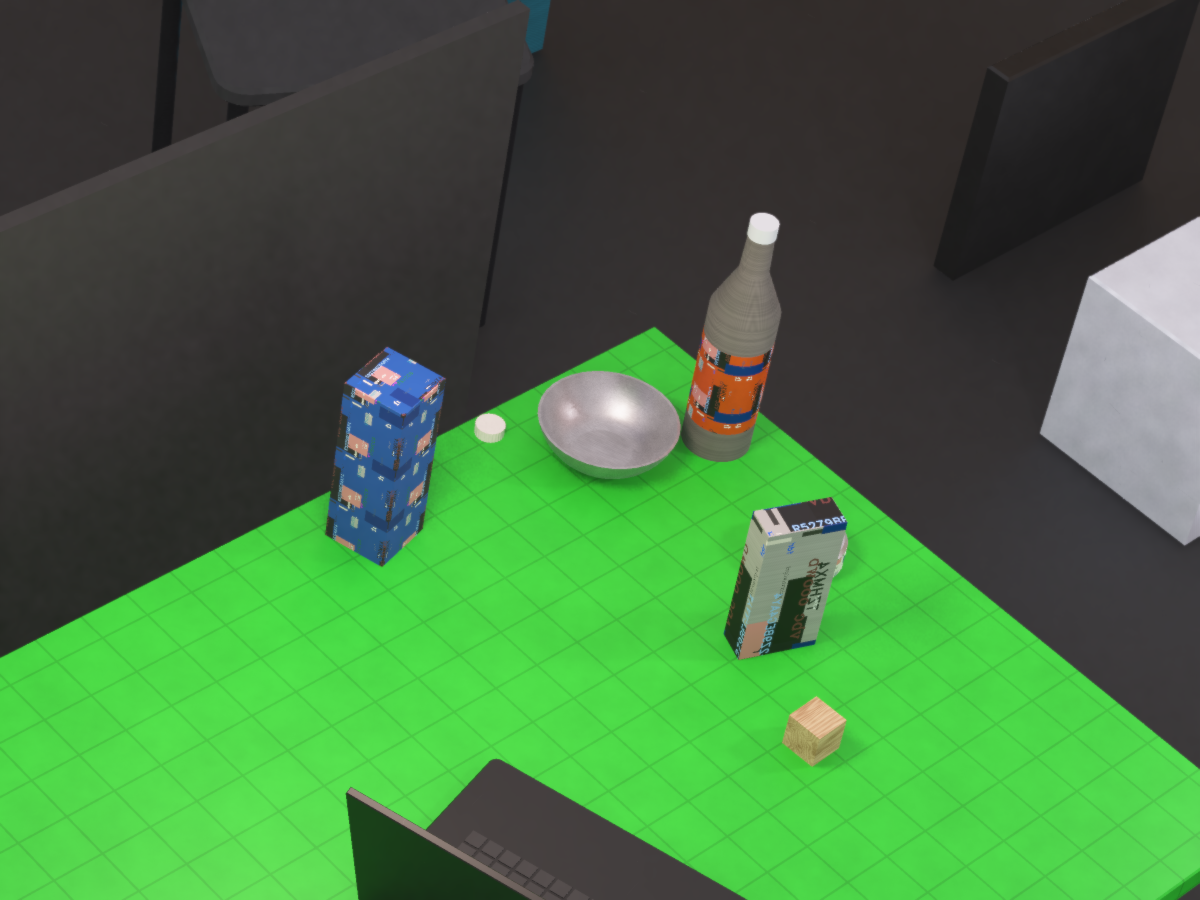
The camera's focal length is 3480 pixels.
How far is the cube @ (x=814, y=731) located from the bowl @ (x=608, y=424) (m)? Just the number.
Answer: 0.50
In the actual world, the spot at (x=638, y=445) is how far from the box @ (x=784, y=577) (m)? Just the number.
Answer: 0.33
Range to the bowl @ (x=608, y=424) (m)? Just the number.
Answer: 3.74
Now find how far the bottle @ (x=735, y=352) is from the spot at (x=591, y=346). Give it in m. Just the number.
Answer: 1.38
